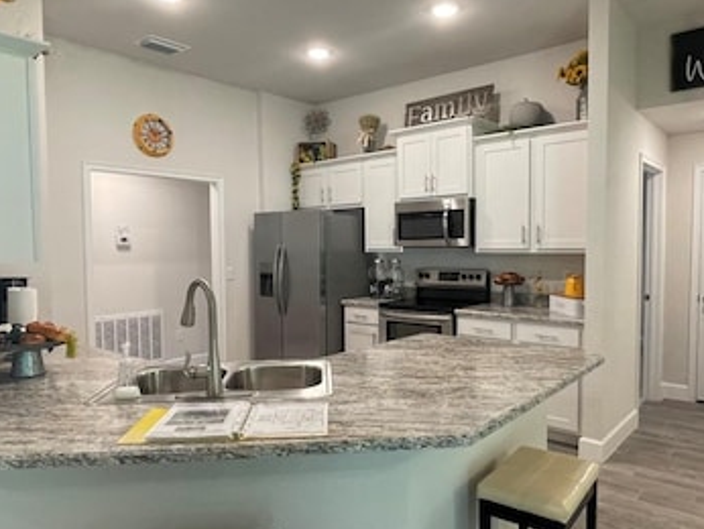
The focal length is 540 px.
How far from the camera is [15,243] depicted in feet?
6.92

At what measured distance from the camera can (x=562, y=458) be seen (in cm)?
198

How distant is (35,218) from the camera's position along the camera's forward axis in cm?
217

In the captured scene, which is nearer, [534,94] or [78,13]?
[78,13]

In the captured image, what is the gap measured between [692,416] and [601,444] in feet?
4.77

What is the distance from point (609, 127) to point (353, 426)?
275 cm

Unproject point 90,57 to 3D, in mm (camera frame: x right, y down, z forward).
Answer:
(-1968, -1558, 4162)

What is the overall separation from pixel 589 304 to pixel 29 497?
9.98 feet

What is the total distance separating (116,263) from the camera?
5.63 meters

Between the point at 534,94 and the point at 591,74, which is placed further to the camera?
the point at 534,94

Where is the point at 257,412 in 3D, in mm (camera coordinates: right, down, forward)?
(-268, 425, 1539)

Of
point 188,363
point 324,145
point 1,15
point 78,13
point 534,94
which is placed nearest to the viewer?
point 188,363

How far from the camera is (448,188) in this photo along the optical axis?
14.2 ft

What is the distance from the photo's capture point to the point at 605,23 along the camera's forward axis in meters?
3.19

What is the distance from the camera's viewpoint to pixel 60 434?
140 cm

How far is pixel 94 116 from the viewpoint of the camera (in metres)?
4.21

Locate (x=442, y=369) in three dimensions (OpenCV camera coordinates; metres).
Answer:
(0.35, 0.40, 2.04)

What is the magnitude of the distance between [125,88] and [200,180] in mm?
946

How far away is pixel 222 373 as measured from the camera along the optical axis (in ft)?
6.48

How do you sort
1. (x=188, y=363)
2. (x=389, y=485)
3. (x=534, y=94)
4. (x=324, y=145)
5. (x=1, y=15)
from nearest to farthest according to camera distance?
1. (x=389, y=485)
2. (x=188, y=363)
3. (x=1, y=15)
4. (x=534, y=94)
5. (x=324, y=145)

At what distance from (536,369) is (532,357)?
21 cm

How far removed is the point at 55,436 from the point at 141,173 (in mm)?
3458
